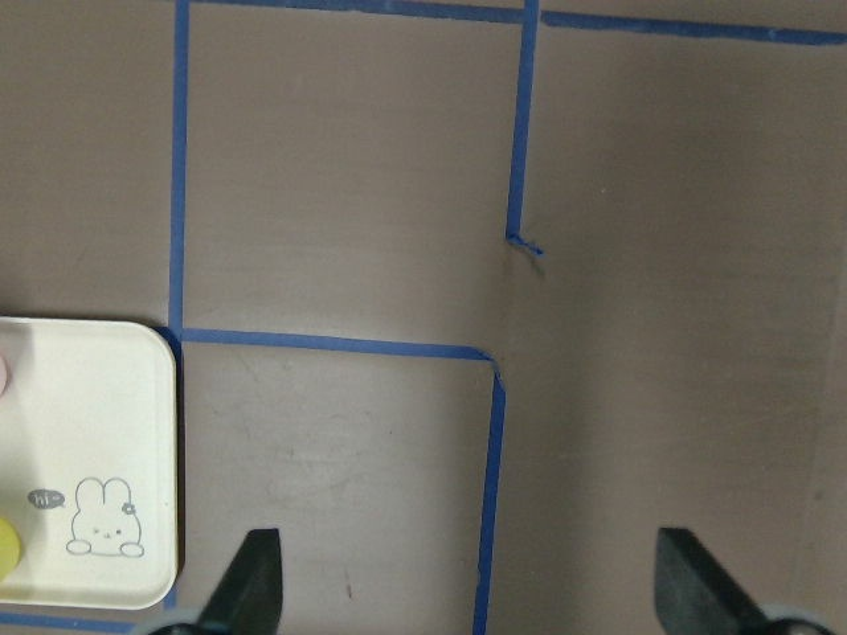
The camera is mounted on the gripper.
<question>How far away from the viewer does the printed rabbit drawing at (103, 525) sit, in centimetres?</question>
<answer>46.8</answer>
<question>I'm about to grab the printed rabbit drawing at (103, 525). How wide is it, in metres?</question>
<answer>0.048</answer>
